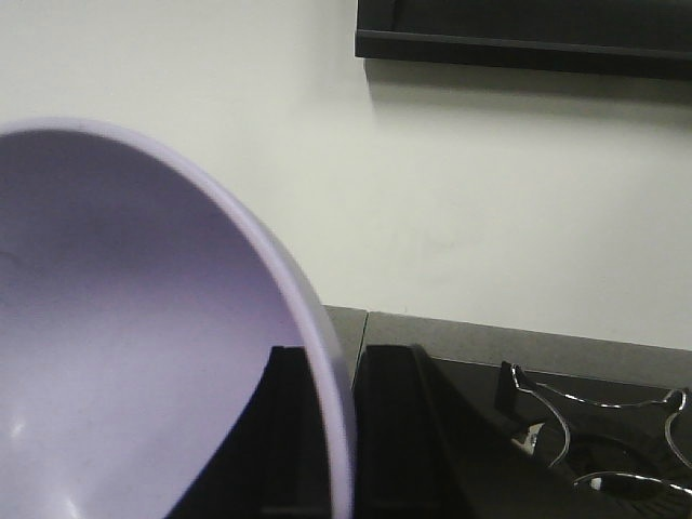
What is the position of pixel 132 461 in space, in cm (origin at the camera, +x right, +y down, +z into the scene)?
(-6.3, 6.4, 15.8)

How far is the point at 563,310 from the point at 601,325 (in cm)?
4.9

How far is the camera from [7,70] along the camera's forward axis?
0.657 metres

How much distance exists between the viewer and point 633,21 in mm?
514

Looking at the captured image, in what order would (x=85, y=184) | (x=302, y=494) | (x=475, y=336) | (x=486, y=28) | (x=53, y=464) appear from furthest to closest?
(x=475, y=336) → (x=486, y=28) → (x=53, y=464) → (x=85, y=184) → (x=302, y=494)

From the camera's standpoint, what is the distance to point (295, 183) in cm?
65.7

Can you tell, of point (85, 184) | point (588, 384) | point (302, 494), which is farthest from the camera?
point (588, 384)

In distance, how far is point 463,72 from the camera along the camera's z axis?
58.9 centimetres

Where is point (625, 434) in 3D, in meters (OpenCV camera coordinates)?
(0.212, 0.147, 0.418)

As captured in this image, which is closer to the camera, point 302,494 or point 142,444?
point 302,494

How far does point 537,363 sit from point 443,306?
5.21 inches

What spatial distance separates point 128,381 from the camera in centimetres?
16.2

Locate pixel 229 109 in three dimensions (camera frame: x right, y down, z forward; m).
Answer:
(-0.141, -0.159, 0.638)

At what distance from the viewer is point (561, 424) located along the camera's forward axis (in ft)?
1.365

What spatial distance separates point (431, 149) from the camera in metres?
0.621

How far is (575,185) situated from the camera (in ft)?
2.014

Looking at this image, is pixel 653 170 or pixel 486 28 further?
pixel 653 170

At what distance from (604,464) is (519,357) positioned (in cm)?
22.8

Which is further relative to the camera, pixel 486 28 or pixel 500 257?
pixel 500 257

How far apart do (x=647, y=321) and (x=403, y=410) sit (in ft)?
2.185

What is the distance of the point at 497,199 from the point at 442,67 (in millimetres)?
164

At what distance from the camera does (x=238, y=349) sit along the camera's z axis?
0.152 m

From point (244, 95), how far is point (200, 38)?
79mm
